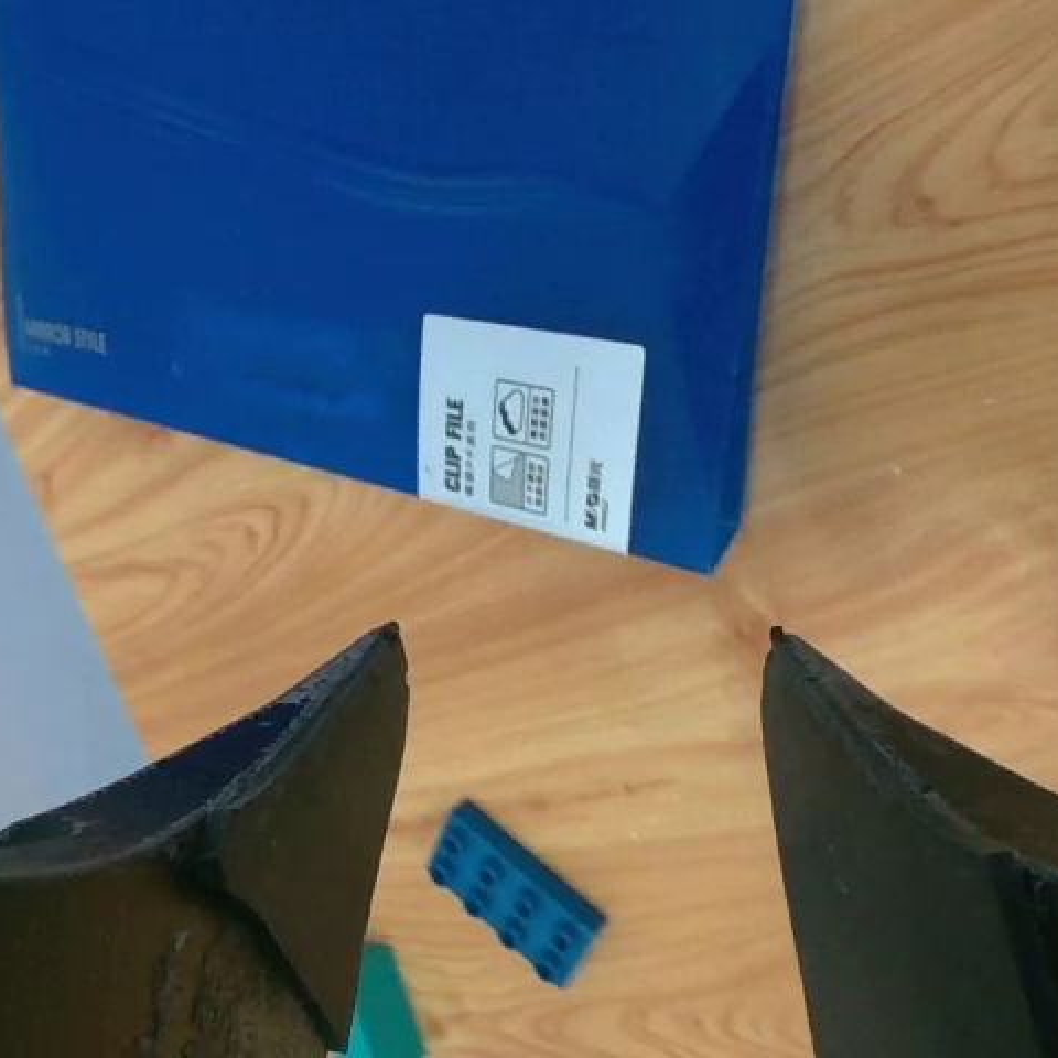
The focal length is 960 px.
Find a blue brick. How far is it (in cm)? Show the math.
Location: (514, 893)
Edges: (440, 834), (584, 955)
Size in the image = sqrt((584 - 440)**2 + (955 - 834)**2) = 188 px
True size ~ 6.2 cm
Distance = focal length * true size / size in the image = 960 * 6.2 / 188 = 31.7 cm
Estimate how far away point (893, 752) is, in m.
0.10
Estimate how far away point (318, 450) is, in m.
0.30
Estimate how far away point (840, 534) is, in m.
0.23
